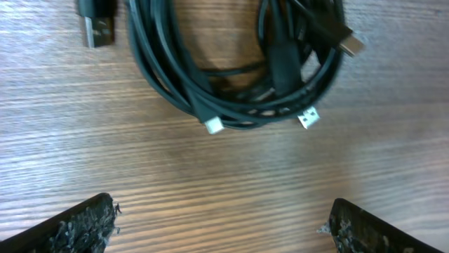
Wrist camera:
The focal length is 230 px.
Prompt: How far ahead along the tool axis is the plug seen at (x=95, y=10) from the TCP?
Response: 3.1 cm

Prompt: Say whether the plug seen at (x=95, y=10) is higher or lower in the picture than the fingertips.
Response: Higher

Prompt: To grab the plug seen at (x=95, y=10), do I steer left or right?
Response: Left

